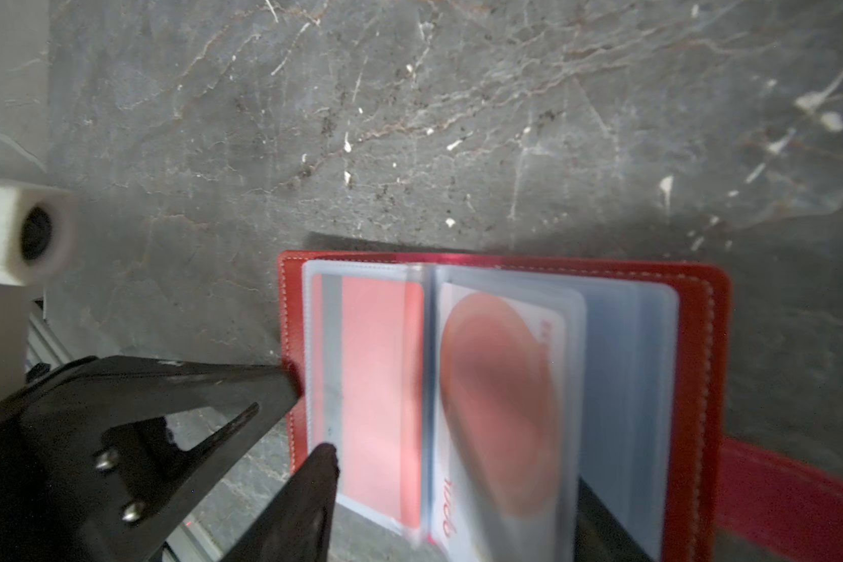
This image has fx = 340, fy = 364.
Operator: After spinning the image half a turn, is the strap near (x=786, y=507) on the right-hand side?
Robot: No.
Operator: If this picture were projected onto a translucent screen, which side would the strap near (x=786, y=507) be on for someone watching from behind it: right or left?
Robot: Left.
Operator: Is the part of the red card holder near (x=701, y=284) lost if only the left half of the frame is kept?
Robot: Yes.
